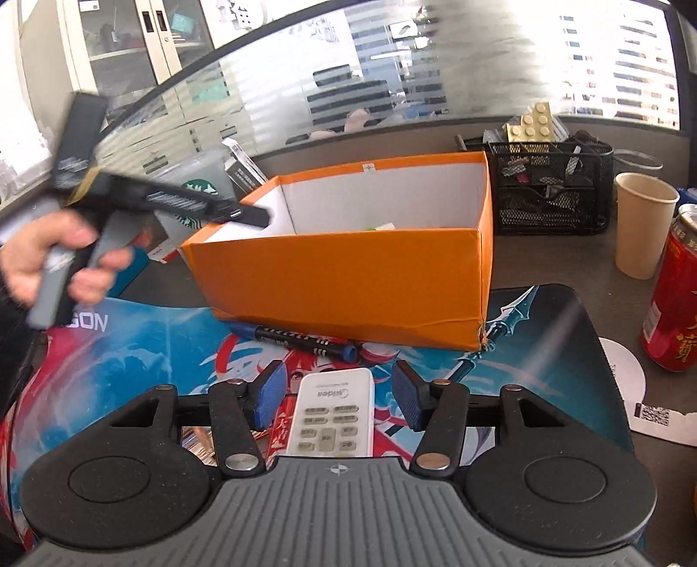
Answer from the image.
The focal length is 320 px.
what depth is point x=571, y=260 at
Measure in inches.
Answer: approx. 11.5 inches
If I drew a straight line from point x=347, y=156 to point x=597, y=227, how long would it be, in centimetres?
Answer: approx. 38.7 centimetres
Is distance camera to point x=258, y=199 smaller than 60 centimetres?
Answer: yes
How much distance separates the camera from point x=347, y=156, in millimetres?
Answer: approx. 493 millimetres
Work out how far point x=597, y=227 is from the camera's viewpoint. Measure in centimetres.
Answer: approx. 30.9 centimetres
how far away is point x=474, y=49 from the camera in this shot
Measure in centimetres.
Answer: approx. 32.8 centimetres
